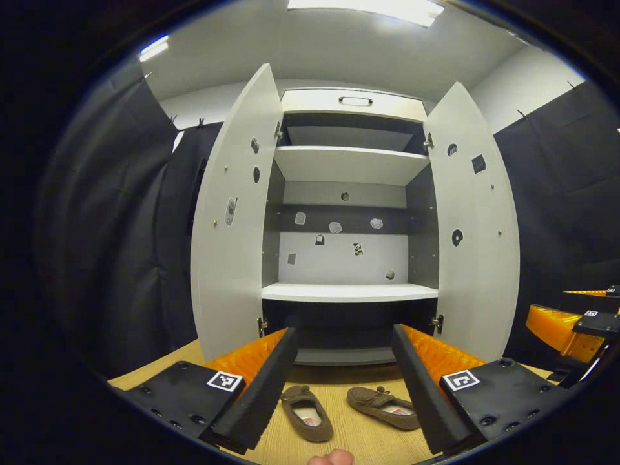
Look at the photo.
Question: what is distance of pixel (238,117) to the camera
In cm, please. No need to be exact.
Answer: 34 cm

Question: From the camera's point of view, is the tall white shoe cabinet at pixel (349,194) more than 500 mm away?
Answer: Yes

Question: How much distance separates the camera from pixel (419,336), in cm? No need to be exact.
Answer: 11 cm

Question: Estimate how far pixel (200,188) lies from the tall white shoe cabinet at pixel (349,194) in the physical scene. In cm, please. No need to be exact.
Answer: 62 cm

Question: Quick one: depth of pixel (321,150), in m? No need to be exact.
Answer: 0.60 m

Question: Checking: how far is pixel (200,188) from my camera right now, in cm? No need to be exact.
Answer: 28 cm

